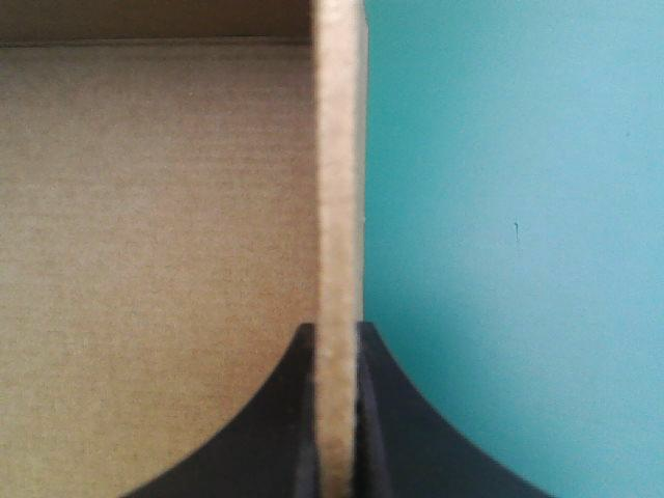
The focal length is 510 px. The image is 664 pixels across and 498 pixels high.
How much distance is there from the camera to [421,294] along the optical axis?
31.9cm

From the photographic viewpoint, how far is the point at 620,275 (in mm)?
286

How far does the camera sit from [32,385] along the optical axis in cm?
18.6

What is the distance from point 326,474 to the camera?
0.076 metres

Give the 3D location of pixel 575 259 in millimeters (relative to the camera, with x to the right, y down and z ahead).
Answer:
(140, 20, 297)

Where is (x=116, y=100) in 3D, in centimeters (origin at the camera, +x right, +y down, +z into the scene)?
(-7.3, -4.3, 17.6)

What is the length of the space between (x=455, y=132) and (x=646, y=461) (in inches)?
8.51

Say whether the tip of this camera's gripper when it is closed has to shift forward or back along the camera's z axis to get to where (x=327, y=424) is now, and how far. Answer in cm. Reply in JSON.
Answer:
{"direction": "back", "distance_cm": 4.5}

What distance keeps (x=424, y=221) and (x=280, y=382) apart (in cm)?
25.8

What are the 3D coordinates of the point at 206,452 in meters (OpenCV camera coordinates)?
(-0.017, 0.030, 0.069)

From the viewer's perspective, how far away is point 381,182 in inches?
14.12

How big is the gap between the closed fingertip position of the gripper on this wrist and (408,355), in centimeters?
19.7

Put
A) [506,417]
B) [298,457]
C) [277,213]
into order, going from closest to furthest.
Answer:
1. [298,457]
2. [277,213]
3. [506,417]

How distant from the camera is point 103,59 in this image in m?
0.176

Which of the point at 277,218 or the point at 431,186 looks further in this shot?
the point at 431,186

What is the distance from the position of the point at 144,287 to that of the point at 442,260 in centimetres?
19.7

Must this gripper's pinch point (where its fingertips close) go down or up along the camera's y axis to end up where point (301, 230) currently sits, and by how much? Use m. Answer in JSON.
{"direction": "up", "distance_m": 0.030}

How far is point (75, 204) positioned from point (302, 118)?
3.37 inches

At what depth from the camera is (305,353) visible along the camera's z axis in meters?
0.101

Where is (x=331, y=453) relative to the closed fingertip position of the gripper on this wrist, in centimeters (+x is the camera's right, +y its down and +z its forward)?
(-0.1, 0.2, -4.6)

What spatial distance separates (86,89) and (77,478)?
137 millimetres

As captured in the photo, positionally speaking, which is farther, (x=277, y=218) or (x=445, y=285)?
(x=445, y=285)

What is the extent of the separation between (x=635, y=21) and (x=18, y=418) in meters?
0.396

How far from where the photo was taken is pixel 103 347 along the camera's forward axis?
0.182 metres

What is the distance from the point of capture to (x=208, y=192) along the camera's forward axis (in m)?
0.173

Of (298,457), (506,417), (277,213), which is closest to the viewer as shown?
(298,457)

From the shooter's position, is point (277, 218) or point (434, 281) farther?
point (434, 281)
